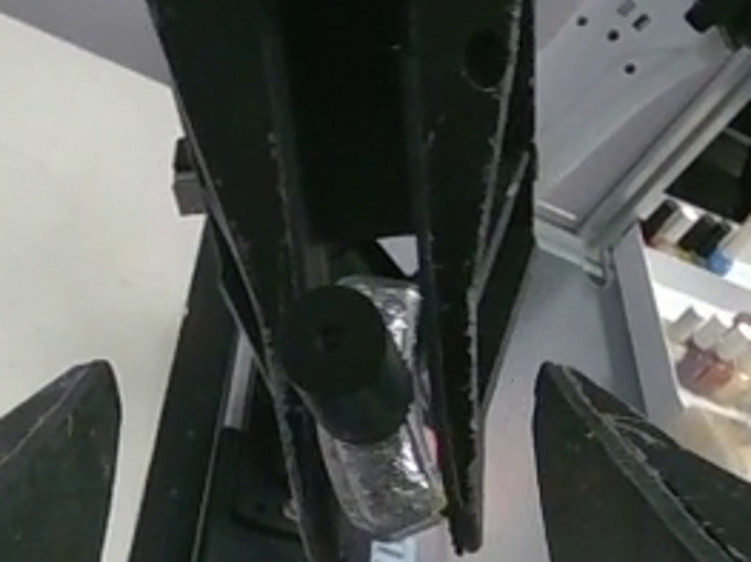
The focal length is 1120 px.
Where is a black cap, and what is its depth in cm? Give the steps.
Pixel: (344, 363)
Opposite edges: (298, 392), (393, 340)
Size in pixels = √((393 - 298)² + (392 - 340)²) = 108 px
Real size ≈ 1.5 cm
Depth = focal length · real size / size in pixels = 1120 · 1.5 / 108 = 15.6 cm
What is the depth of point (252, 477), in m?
0.636
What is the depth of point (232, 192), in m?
0.195
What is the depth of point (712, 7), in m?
0.524
